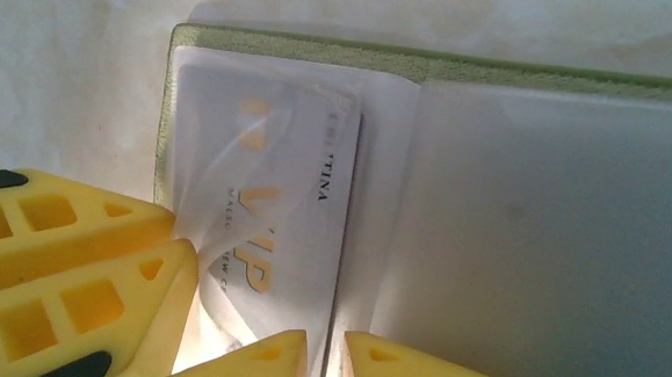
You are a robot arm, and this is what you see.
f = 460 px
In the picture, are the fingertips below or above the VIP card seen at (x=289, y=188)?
Below
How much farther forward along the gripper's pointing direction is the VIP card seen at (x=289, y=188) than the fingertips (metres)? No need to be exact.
Roughly 0.02 metres
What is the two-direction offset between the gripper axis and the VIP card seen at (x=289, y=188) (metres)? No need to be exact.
0.01 metres left and 0.03 metres up
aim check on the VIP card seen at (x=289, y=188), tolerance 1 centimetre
No
